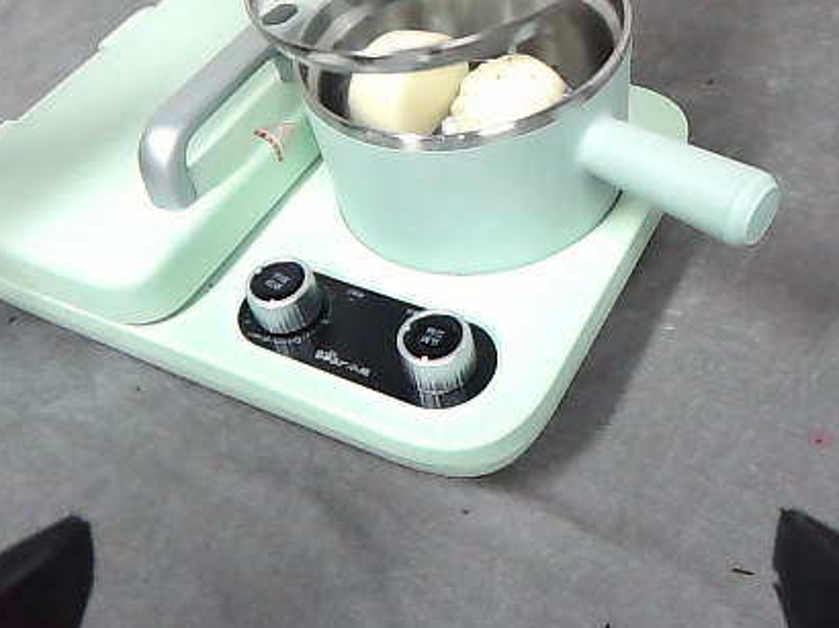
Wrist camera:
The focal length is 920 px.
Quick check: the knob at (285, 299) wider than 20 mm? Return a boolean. true
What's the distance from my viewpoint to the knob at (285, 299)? approximately 426 mm
